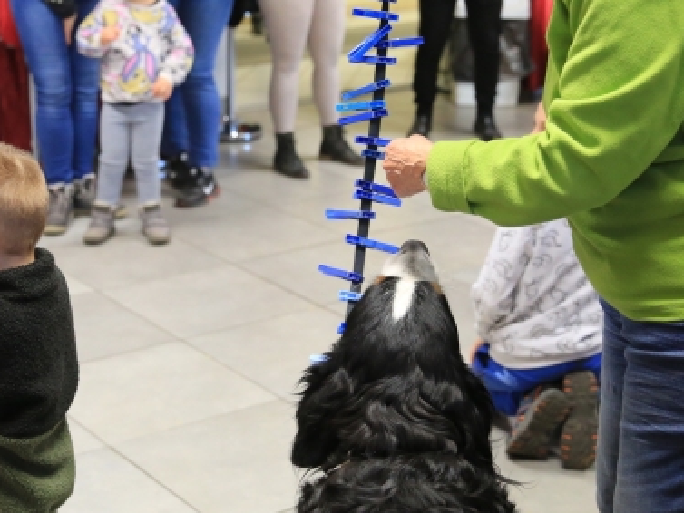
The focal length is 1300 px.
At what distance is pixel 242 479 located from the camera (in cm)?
310

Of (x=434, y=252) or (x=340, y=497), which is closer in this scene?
(x=340, y=497)

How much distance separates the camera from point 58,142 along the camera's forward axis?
16.1 ft

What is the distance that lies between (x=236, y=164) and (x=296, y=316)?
1.90m

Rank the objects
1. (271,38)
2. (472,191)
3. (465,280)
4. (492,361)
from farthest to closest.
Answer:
1. (271,38)
2. (465,280)
3. (492,361)
4. (472,191)

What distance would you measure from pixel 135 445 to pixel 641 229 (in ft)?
6.10

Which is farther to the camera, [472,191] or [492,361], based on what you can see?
[492,361]

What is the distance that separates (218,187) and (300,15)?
2.64 feet

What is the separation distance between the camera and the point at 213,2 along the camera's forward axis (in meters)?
5.19

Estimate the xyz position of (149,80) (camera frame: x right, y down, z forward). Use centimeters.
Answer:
(-69, -63, 461)

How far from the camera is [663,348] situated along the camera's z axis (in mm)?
1751

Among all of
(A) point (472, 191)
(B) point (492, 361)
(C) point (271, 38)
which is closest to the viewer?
(A) point (472, 191)

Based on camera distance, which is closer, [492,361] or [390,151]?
[390,151]

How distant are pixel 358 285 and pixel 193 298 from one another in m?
2.13

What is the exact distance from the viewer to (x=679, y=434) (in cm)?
176

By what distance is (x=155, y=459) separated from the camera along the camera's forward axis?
3.18 metres

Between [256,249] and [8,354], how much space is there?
2.88m

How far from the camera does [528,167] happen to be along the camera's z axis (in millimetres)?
1621

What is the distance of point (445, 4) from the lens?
599 centimetres

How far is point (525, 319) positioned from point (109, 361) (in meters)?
1.25

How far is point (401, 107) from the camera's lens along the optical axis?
277 inches

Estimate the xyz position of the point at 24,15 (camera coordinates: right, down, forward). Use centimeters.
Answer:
(-118, -89, 474)

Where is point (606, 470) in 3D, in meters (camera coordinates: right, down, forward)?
(0.40, 0.32, 1.98)
